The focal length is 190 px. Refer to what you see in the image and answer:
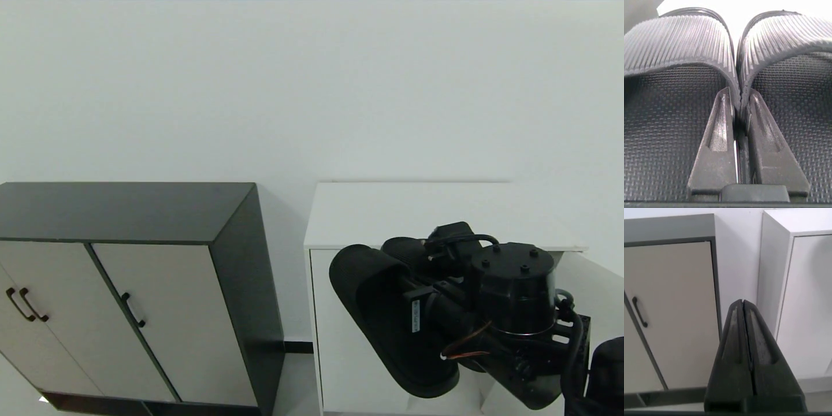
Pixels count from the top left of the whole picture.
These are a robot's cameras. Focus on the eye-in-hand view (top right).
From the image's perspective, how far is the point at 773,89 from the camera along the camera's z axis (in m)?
0.136

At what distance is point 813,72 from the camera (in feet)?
0.449

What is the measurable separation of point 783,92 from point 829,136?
0.042m

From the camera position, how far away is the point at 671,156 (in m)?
0.121

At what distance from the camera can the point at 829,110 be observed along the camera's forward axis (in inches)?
5.26

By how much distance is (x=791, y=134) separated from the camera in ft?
0.410

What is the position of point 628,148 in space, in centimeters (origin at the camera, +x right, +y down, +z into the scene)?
(-6.7, 3.0, 12.6)

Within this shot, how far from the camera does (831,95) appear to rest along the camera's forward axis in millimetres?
136

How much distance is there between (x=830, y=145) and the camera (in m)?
0.123

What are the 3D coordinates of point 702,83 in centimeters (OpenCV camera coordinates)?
(-1.8, -1.4, 13.1)

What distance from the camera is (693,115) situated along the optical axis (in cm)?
13.2

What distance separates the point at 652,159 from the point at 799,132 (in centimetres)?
9.8

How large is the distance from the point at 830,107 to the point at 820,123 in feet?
0.048
